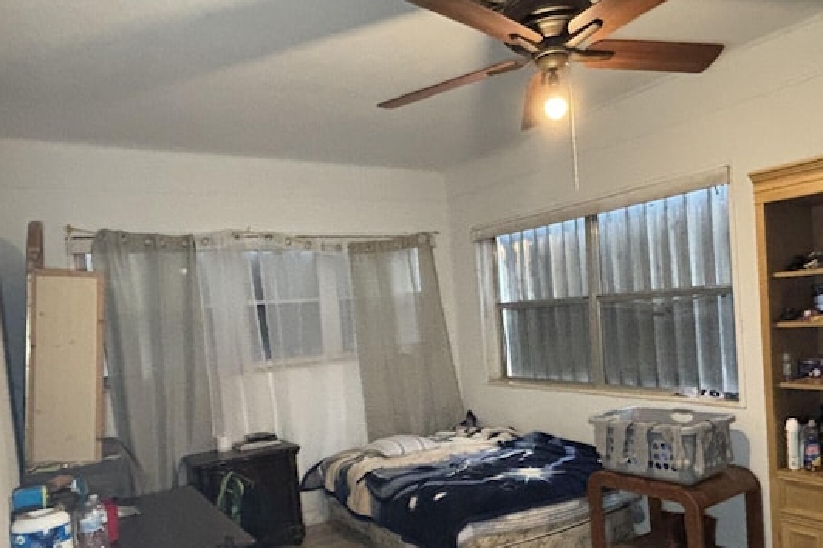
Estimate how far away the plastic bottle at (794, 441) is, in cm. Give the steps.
Edge pixels: (792, 417), (795, 470)
Physical size ≈ 22.1 cm
Size in the image = √((795 − 792)² + (470 − 417)²) = 53 px
Focal length ≈ 660 px
Depth = focal length × physical size ÷ size in the image = 660 × 22.1 ÷ 53 = 275.2 cm
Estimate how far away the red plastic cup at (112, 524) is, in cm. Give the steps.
Edge pixels: (109, 500), (115, 543)
Physical size ≈ 14.9 cm
Size in the image = √((115 − 109)² + (543 − 500)²) = 43 px
Depth = focal length × physical size ÷ size in the image = 660 × 14.9 ÷ 43 = 228.7 cm
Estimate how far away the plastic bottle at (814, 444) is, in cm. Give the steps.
Edge pixels: (809, 419), (815, 471)
Physical size ≈ 21.7 cm
Size in the image = √((815 − 809)² + (471 − 419)²) = 52 px
Depth = focal length × physical size ÷ size in the image = 660 × 21.7 ÷ 52 = 275.4 cm
